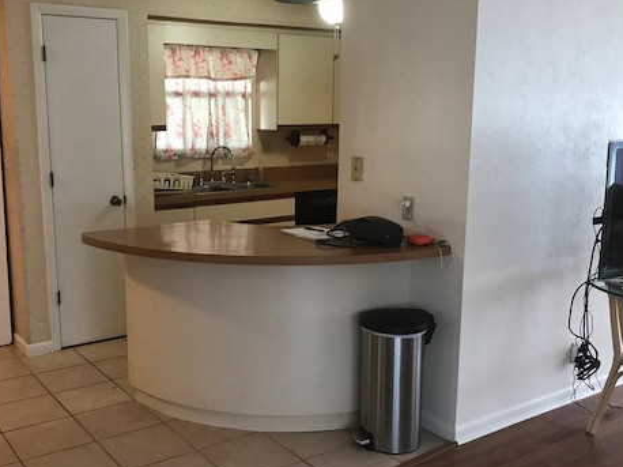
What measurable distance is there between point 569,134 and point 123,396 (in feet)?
8.83

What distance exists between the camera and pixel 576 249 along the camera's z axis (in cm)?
365

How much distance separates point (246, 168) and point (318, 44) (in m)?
1.24

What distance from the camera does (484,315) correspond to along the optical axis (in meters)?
3.27

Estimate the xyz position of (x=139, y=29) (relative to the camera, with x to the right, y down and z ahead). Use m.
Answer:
(-1.12, -1.32, 4.41)

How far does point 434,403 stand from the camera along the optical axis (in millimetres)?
3337

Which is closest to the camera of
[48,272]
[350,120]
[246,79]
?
[350,120]

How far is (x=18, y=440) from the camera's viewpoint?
3.17 m

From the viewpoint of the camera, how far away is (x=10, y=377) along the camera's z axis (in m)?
3.92

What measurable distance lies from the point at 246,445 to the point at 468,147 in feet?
5.54

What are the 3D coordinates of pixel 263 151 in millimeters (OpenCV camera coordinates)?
(-434, -730, 6140)

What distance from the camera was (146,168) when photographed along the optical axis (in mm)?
4570

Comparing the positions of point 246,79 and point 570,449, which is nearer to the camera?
point 570,449

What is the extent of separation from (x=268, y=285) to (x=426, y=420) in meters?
1.03

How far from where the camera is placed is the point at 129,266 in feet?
11.6

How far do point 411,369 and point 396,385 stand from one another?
10cm

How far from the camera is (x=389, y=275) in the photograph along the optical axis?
132 inches

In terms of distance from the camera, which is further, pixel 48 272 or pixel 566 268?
pixel 48 272

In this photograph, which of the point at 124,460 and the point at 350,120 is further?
the point at 350,120

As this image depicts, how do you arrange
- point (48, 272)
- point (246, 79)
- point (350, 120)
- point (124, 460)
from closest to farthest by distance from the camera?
1. point (124, 460)
2. point (350, 120)
3. point (48, 272)
4. point (246, 79)

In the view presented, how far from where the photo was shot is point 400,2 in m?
3.27

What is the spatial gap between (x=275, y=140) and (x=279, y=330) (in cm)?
322

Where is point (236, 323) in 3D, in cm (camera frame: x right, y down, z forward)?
(-36, 43, 323)
